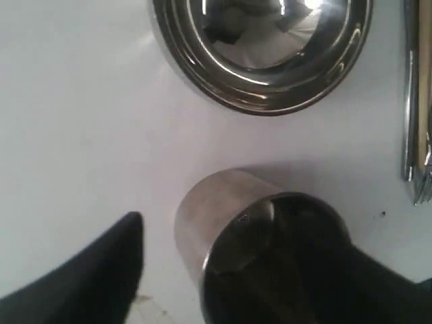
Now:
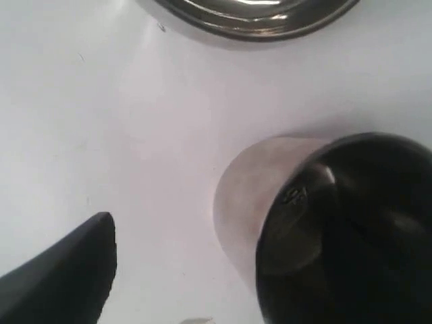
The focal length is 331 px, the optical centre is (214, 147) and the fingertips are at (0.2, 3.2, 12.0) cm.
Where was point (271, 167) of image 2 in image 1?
[231, 197]
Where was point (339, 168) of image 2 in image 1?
[280, 210]
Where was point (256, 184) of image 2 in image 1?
[216, 207]
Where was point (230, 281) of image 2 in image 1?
[178, 271]
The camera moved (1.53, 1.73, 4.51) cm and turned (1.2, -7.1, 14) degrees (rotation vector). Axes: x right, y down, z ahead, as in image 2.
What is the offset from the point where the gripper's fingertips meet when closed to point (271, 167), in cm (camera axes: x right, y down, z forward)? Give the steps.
Match in image 1: (231, 197)
Lens distortion: small
With the camera's turn undone = (231, 197) rotated by (-1.2, 7.1, -14) degrees = (285, 194)
Shift in y = 194 − 167 = 27 px
Pixels from centre = 194 − 147 = 47 px
Depth = (focal length × move down − pixels from centre × move ahead) / shift = (331 × 1.73 − 47 × 4.51) / 27 = (572.63 − 211.97) / 27 = 360.66 / 27 = 13.4 cm
Right of the camera = (x − centre x) × depth / focal length = (271 − 214) × 13.4 / 331 = 2.3 cm
Down from the camera = (y − centre y) × depth / focal length = (167 − 147) × 13.4 / 331 = 0.8 cm
From the fingertips = (right, down, depth) − fingertips = (2.3, 0.8, 13.4) − (0.2, 3.2, 12.0) = (2.1, -2.4, 1.4) cm
Is that point where the fingertips would close? no
